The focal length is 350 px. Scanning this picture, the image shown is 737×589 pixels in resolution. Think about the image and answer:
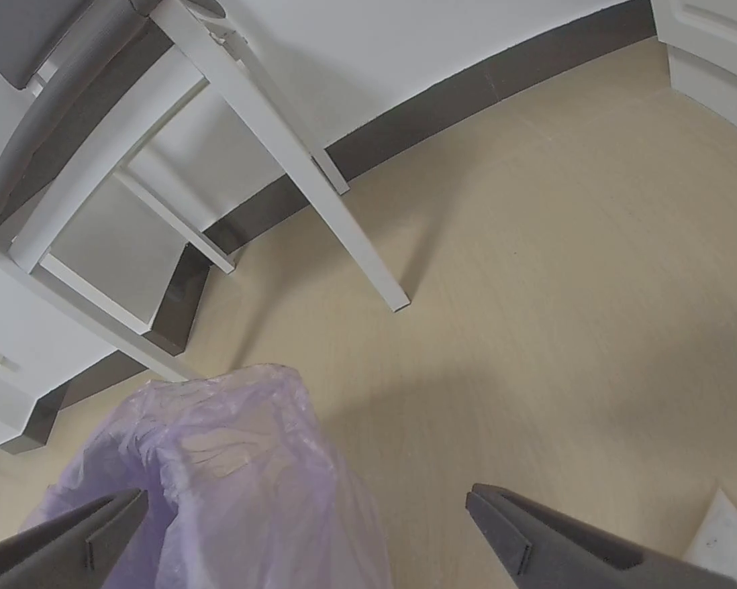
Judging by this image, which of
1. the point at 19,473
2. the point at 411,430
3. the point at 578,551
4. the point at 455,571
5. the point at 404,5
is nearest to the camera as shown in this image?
the point at 578,551

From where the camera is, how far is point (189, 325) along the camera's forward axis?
28.53 inches

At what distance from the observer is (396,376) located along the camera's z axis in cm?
40.5

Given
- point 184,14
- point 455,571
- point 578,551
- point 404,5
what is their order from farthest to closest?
1. point 404,5
2. point 455,571
3. point 184,14
4. point 578,551

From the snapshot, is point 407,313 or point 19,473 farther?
point 19,473

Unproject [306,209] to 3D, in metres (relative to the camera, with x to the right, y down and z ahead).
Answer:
(-0.139, -0.197, 0.784)

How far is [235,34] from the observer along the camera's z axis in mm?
475

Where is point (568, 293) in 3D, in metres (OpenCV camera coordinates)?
(0.220, -0.004, 0.365)

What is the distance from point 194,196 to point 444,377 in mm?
678

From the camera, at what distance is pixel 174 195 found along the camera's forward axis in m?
0.719

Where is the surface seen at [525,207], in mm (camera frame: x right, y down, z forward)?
(219, -120, 469)

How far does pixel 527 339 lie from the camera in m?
0.358

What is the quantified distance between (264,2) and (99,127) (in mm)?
442

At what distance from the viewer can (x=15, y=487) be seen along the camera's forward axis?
76.0 cm

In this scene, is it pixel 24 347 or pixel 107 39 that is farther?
pixel 24 347

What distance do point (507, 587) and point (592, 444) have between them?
13.8cm

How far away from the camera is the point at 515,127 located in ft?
1.939

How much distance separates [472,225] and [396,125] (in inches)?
12.61

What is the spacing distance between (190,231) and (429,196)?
499 mm

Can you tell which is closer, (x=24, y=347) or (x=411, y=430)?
(x=411, y=430)

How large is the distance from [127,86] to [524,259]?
1.487ft

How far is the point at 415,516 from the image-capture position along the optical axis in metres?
0.294

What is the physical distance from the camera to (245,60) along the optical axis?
1.686 feet
